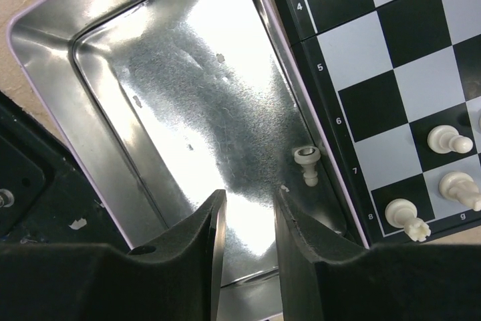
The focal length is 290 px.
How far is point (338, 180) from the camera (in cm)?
17.0
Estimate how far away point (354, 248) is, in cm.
7.3
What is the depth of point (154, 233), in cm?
18.3
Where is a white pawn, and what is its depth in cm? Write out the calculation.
Position in the image: (446, 142)
Endpoints: (427, 139), (470, 139)
Span in the image = 470 - 427 = 43 px
True span ~ 2.2 cm
Distance = focal length * true span / span in the image = 290 * 2.2 / 43 = 14.8 cm
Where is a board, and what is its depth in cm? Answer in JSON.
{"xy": [409, 66], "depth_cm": 15.6}
